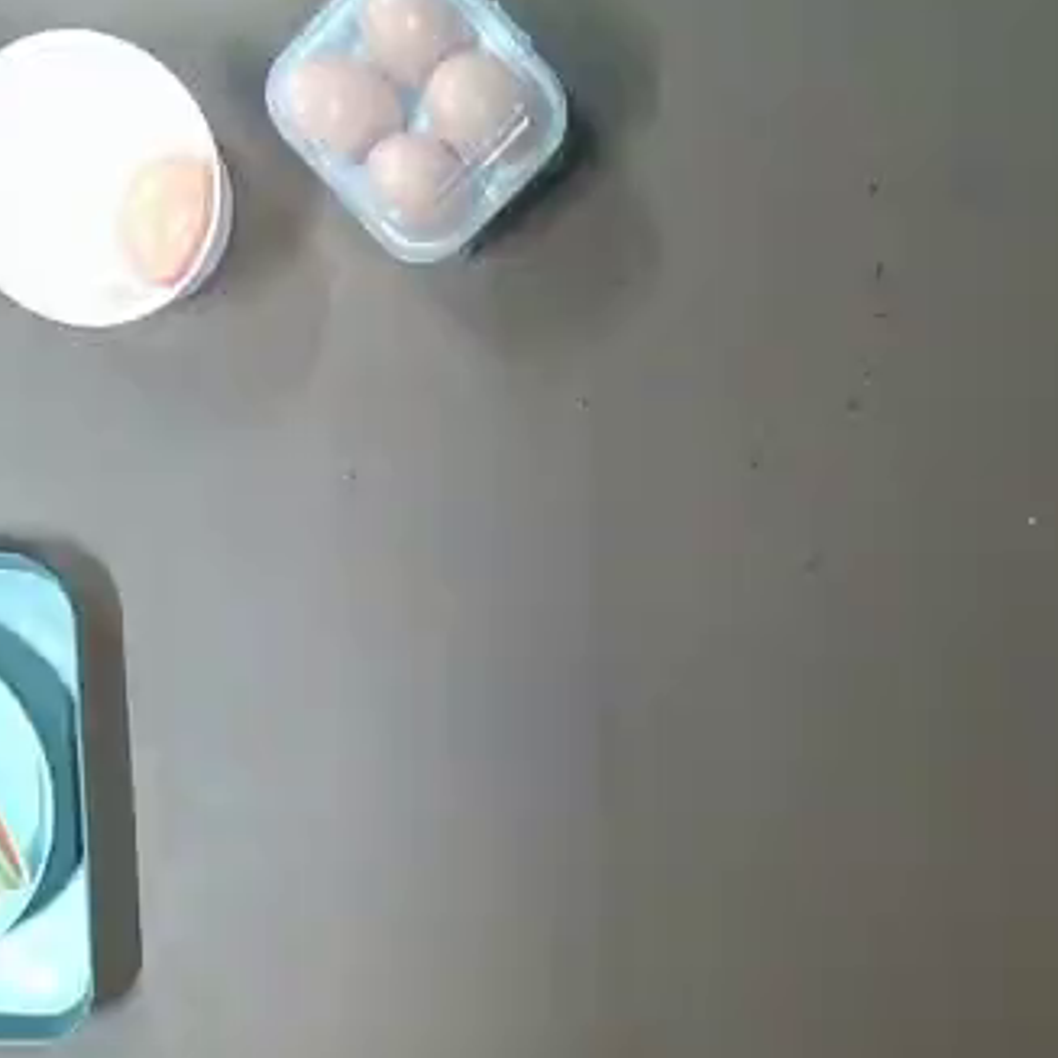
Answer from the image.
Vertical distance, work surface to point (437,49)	48 mm
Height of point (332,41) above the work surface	50 mm
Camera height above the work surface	600 mm
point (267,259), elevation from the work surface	0 mm
